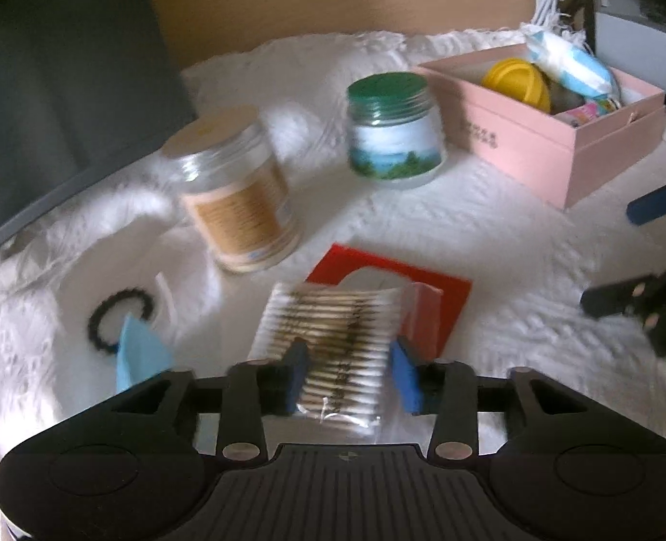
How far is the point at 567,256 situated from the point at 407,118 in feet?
0.478

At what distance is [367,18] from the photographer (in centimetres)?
36.1

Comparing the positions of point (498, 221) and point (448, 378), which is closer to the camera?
point (448, 378)

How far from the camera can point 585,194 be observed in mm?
227

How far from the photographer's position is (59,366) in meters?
0.188

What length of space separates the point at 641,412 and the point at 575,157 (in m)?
0.165

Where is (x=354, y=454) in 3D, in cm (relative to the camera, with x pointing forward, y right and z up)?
(6.4, 0.4, -3.5)

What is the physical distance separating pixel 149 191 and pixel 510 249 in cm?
32.2

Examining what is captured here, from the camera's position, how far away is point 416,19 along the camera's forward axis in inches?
14.67

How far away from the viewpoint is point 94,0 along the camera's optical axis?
179 mm

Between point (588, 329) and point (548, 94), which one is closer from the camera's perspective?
point (588, 329)

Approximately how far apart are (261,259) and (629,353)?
0.235 metres

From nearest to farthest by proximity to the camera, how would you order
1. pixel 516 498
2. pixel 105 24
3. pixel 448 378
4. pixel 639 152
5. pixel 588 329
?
pixel 516 498 < pixel 448 378 < pixel 588 329 < pixel 105 24 < pixel 639 152

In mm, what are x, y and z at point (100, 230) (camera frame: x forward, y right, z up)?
(321, -241, 39)

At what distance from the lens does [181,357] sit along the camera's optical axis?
0.209m

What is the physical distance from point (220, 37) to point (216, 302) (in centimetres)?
29.5

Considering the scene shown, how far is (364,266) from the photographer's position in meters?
0.226

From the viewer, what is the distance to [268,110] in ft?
1.117

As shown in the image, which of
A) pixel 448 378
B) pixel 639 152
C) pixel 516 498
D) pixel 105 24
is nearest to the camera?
pixel 516 498

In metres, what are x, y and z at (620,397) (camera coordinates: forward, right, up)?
(0.124, 0.134, -0.061)

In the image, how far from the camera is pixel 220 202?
8.49 inches

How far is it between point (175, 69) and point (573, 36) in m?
0.525

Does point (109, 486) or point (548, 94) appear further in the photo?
point (548, 94)
